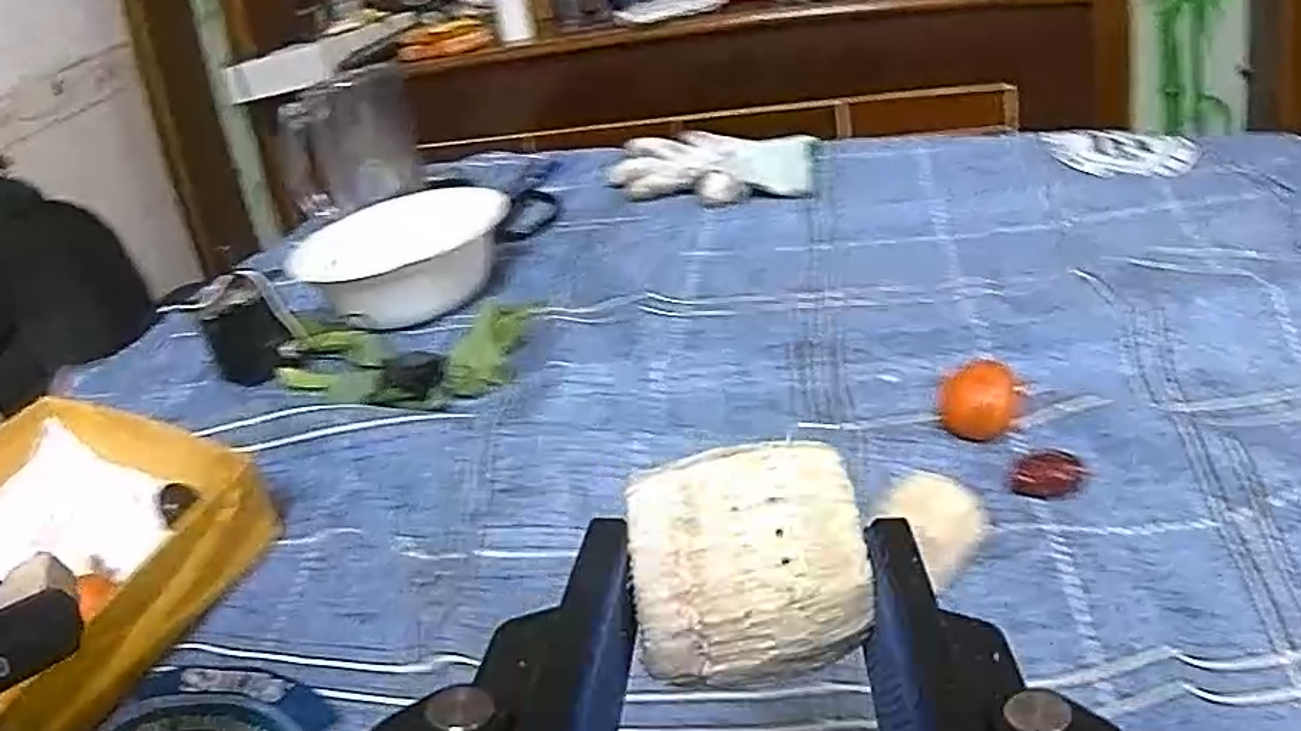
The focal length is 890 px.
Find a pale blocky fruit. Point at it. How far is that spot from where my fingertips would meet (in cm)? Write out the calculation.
Where the fingertips would meet: pixel (748, 568), depth ≈ 12.9 cm
Pale blocky fruit: pixel (748, 581), depth ≈ 10.6 cm
Ahead = object depth - fingertip depth = 10.6 - 12.9 = -2.3 cm
Right of the fingertips ≈ 0.0 cm
Down from the fingertips ≈ -0.5 cm
Total distance = √(ahead² + right² + down²) = √((-2.3)² + 0.0² + (-0.5)²) = 2.4 cm
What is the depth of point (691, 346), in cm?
46.3
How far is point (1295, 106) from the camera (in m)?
0.916
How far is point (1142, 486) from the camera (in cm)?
31.7
